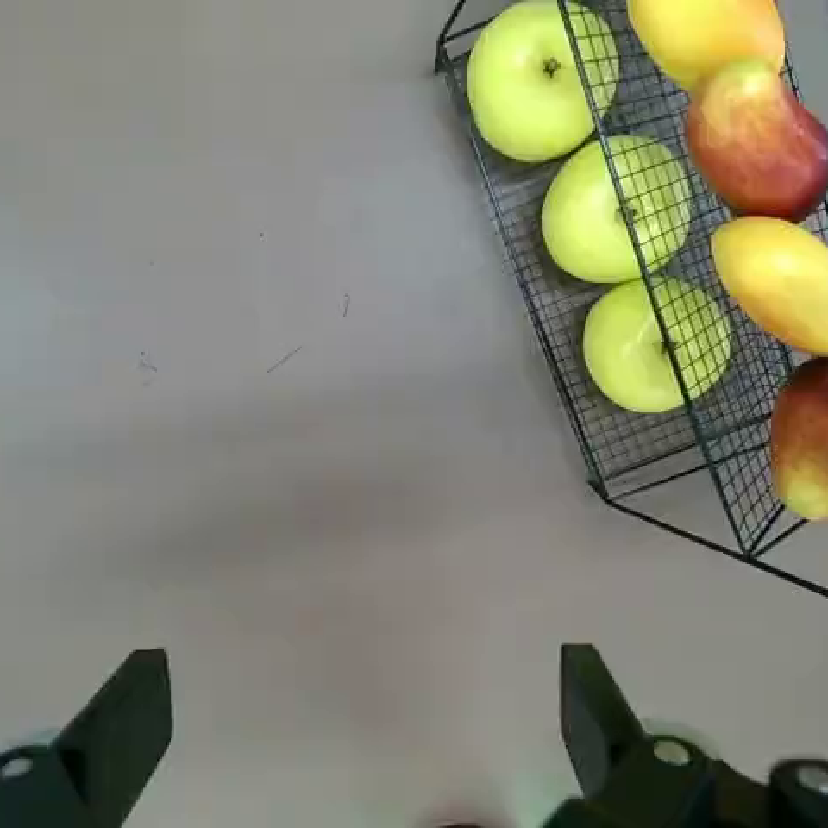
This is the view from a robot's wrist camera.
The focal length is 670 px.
How wide is the green apple at (587, 237), for grasping purposes? Answer in a sentence.
I'd put it at 10.5 centimeters.
What is the distance between the camera and the green apple at (587, 237)? Tell me briefly.
Looks like 49.3 centimeters.
